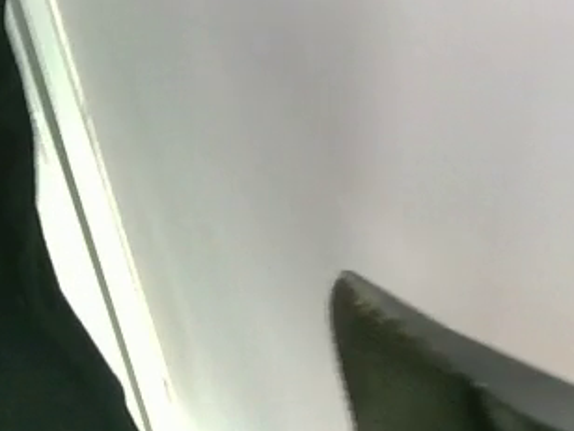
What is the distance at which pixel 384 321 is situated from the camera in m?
0.119

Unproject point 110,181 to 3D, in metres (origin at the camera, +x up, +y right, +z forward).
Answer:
(0.012, -0.062, 0.250)

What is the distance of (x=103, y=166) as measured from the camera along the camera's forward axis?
249mm

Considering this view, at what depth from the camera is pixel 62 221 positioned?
248mm

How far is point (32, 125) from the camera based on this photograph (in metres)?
0.195

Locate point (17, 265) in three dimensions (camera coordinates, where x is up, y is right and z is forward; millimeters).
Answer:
(-14, -75, 194)

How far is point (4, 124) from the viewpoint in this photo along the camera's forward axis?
0.190 meters

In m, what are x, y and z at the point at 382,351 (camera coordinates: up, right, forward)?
(-0.021, 0.015, 0.119)

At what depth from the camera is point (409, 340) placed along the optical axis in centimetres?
10.8

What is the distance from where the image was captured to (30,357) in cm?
19.9

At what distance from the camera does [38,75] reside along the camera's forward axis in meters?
0.235

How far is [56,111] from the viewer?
24.0 centimetres

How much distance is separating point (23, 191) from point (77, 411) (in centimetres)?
6.8
